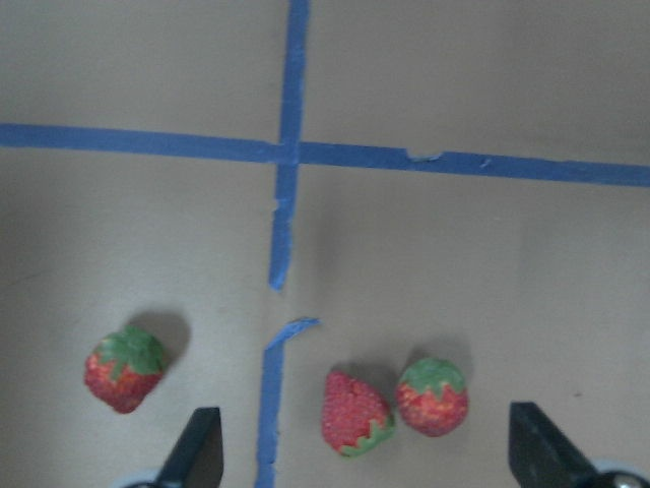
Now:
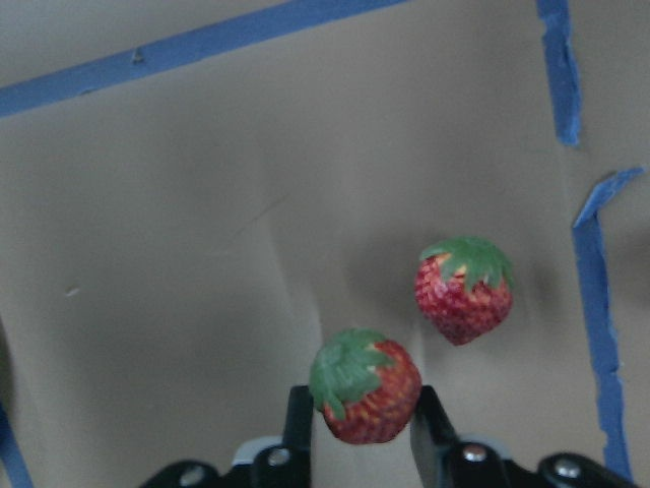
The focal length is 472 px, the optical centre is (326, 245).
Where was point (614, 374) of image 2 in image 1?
[271, 466]
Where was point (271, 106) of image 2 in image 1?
[66, 195]
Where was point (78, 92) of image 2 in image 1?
out of view
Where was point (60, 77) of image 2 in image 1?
out of view
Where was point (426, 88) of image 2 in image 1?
[184, 220]
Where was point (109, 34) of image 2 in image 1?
out of view
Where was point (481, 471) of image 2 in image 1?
on the gripper
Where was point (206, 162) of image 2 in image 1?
[3, 219]
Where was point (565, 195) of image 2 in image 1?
[263, 325]
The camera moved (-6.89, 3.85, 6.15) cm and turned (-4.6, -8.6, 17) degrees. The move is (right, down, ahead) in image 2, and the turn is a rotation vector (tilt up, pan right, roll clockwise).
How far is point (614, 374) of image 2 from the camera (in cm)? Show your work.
Match in image 1: (271, 466)
Lens distortion: small
Corrected for the turn = (271, 466) rotated by (4.6, 8.6, -17) degrees = (401, 418)
Disparity in x = 401 - 614 = -213 px
Pixels from centre = 401 - 326 = 75 px
Depth = (focal length * move right - pixels from centre * move ahead) / disparity = (472 * (-6.89) - 75 * 6.15) / (-213) = (-3252.08 - 461.25) / (-213) = -3713.33 / (-213) = 17.4 cm
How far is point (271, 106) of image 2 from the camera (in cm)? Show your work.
Match in image 1: (66, 195)
Lens distortion: small
Corrected for the turn = (66, 195) rotated by (4.6, 8.6, -17) degrees = (142, 225)
Disparity in x = 142 - 271 = -129 px
Pixels from centre = 142 - 326 = -184 px
Depth = (focal length * move right - pixels from centre * move ahead) / disparity = (472 * (-6.89) - (-184) * 6.15) / (-129) = (-3252.08 - (-1131.6)) / (-129) = -2120.48 / (-129) = 16.4 cm
